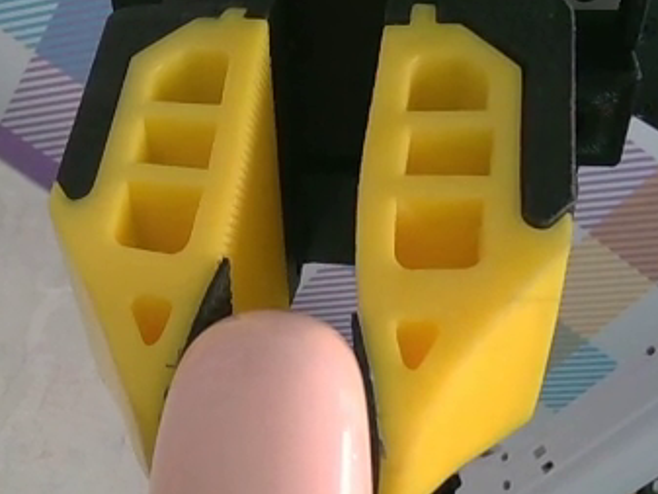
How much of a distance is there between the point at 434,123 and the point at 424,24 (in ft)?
0.059

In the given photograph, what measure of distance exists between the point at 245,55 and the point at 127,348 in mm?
47

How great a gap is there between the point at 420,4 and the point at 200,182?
42 millimetres

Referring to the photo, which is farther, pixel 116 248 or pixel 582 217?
pixel 582 217

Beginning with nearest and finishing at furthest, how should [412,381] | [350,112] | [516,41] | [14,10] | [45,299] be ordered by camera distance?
[412,381], [516,41], [350,112], [45,299], [14,10]

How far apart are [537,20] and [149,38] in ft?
0.184

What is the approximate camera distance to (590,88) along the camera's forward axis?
144mm

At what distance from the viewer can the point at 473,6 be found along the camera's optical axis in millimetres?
112

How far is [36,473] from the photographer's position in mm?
482

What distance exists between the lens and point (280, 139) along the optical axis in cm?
13.0

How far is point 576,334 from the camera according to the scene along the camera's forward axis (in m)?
0.805

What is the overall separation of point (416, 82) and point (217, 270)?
0.039 metres

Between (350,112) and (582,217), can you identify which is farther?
(582,217)

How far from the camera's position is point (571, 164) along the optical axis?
0.097 m

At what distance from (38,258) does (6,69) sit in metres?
0.221

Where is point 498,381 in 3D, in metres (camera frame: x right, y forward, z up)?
(0.020, 0.093, -0.016)

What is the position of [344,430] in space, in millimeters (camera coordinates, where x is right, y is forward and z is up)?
(1, 68, -16)

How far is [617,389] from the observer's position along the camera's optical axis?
0.450 m

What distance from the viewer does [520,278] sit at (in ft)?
0.293

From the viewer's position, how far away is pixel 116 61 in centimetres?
11.3

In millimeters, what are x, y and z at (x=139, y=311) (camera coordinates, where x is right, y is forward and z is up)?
(-23, 92, -8)

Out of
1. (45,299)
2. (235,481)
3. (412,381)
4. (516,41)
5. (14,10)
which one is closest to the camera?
(235,481)
